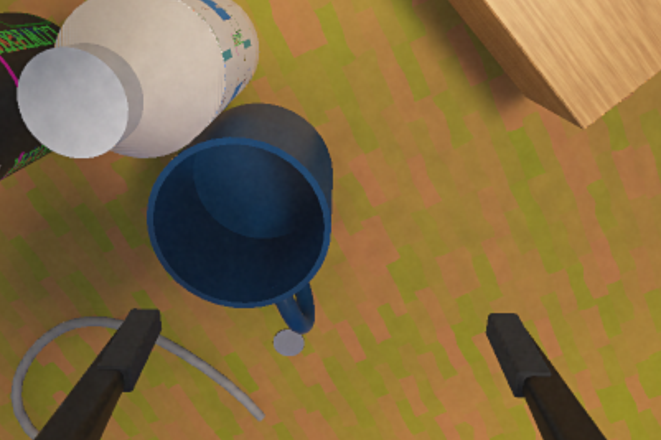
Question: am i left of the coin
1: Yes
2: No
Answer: 2

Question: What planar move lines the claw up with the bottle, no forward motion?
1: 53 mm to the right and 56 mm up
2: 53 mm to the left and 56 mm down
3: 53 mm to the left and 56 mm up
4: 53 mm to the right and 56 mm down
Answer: 3

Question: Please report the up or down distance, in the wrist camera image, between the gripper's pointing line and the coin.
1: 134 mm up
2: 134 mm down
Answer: 2

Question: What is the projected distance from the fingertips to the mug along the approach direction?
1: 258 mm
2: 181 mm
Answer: 2

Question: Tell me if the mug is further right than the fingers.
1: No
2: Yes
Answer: 1

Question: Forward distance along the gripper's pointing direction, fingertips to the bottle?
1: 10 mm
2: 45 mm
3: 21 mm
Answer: 2

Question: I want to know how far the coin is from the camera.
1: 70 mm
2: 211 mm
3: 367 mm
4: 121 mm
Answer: 3

